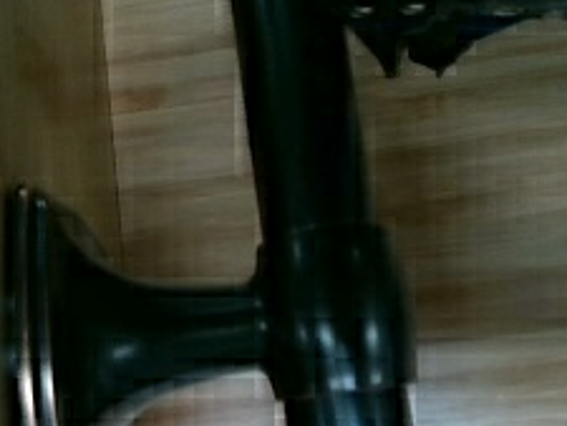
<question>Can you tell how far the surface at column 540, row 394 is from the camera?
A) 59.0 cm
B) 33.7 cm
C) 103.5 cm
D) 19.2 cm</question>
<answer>D)</answer>
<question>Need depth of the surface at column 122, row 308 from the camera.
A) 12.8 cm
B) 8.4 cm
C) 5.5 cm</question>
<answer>A)</answer>
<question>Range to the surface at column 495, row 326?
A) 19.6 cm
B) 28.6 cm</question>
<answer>A)</answer>
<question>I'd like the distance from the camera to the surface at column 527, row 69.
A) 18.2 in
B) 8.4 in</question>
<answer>B)</answer>
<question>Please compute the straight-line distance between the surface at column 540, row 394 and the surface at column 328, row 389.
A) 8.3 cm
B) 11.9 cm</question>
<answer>A)</answer>
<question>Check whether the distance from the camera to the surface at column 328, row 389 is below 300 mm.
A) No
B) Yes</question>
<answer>B)</answer>
